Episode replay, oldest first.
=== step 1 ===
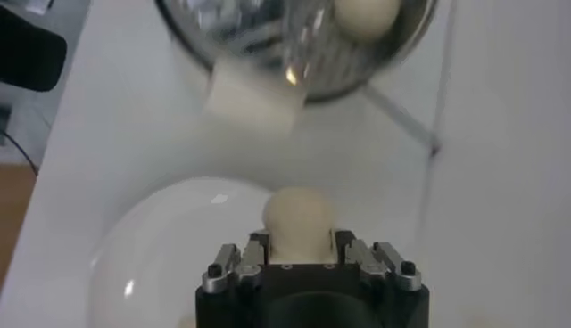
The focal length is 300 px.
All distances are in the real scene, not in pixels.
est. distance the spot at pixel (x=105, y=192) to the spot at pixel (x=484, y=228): 63.0 cm
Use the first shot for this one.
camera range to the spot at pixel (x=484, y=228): 54.1 cm
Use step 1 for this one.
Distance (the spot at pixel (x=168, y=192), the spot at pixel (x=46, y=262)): 16.6 cm
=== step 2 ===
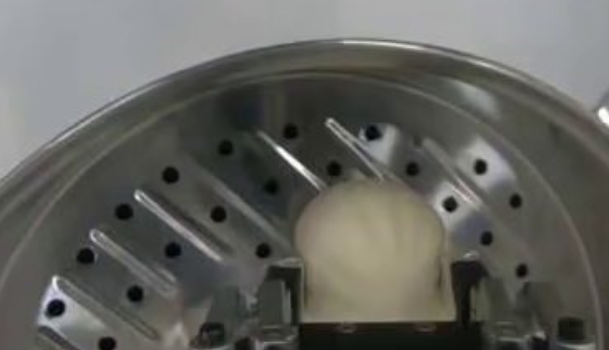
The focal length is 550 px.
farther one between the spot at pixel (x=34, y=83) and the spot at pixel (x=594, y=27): the spot at pixel (x=594, y=27)
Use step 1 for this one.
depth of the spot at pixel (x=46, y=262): 36.0 cm
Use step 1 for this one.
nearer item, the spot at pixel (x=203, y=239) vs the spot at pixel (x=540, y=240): the spot at pixel (x=203, y=239)
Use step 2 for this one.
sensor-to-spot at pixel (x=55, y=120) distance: 35.6 cm
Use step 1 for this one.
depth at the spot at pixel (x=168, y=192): 39.2 cm
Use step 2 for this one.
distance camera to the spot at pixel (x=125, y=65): 35.9 cm
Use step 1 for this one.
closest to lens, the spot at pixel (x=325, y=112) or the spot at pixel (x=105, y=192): the spot at pixel (x=105, y=192)
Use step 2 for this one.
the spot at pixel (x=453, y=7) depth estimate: 38.9 cm
